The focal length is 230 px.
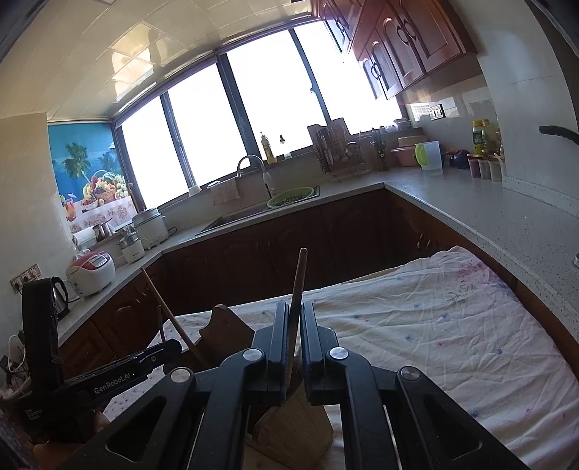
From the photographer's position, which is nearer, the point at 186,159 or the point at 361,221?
the point at 361,221

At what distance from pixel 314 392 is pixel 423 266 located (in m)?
0.45

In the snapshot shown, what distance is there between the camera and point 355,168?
4.809 feet

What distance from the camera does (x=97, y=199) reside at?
5.036ft

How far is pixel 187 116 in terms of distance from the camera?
71.38 inches

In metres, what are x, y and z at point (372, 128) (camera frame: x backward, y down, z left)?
(-1.374, -0.712, -0.545)

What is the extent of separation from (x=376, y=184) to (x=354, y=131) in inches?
31.80

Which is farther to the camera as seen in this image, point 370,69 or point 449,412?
point 370,69

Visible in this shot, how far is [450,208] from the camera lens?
52.3 centimetres

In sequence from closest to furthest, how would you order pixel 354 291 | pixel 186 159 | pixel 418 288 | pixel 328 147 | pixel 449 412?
pixel 449 412 → pixel 418 288 → pixel 354 291 → pixel 328 147 → pixel 186 159

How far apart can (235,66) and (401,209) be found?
1812 mm

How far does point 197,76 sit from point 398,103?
1778 mm

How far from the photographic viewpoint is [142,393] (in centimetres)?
30.7

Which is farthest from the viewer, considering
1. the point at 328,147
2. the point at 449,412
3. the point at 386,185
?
the point at 328,147

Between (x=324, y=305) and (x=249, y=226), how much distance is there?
35.95 inches

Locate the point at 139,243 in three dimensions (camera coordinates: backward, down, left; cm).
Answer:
(-142.8, 4.8, 106.9)

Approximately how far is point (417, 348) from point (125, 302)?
130.8cm

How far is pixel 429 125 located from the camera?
4.265ft

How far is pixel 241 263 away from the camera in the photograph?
1.36 metres

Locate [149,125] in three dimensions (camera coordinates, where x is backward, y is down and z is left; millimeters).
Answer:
(-1842, -1116, 1395)

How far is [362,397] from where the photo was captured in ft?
0.17

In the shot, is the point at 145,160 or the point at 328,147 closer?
the point at 328,147

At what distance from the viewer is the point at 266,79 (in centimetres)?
164.5
